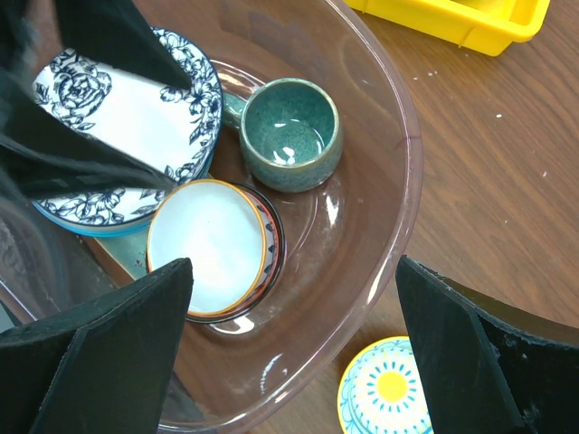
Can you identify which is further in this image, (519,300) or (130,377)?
(519,300)

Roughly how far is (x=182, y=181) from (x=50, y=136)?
0.181 metres

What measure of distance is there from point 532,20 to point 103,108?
1.504 ft

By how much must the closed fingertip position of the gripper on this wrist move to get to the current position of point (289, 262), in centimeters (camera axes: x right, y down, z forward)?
(-0.7, 2.7, 25.3)

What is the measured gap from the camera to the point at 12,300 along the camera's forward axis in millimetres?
339

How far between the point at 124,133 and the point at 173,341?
0.297m

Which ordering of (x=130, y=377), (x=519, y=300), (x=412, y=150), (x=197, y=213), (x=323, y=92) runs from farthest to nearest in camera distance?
1. (x=519, y=300)
2. (x=323, y=92)
3. (x=197, y=213)
4. (x=412, y=150)
5. (x=130, y=377)

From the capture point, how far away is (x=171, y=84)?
0.229m

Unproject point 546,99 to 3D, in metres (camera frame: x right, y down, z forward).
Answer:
(0.300, -0.147, 0.421)

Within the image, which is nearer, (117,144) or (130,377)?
(130,377)

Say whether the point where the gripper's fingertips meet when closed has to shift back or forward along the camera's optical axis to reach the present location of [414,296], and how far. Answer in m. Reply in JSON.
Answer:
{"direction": "back", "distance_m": 0.023}

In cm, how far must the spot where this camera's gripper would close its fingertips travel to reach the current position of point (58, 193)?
14.1

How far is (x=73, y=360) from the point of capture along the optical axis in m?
0.071

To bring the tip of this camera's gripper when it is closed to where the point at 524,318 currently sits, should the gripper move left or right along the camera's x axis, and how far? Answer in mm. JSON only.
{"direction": "right", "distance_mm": 55}

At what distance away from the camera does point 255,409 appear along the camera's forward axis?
232 millimetres

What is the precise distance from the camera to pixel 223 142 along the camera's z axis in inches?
16.55

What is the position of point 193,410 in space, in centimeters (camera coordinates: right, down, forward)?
(-11.2, 20.3, 38.1)

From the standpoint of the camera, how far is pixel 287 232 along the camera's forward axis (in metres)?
0.407

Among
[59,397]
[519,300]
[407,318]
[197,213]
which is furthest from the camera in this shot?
[519,300]

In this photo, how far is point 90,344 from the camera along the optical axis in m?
0.076

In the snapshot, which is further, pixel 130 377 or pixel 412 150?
pixel 412 150

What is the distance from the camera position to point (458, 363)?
0.305 feet

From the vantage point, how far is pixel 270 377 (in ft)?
1.265

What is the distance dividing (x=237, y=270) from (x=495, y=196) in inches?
12.12

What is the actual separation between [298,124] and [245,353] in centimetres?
26.5

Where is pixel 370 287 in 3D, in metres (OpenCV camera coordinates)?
(0.050, 0.044, 0.240)
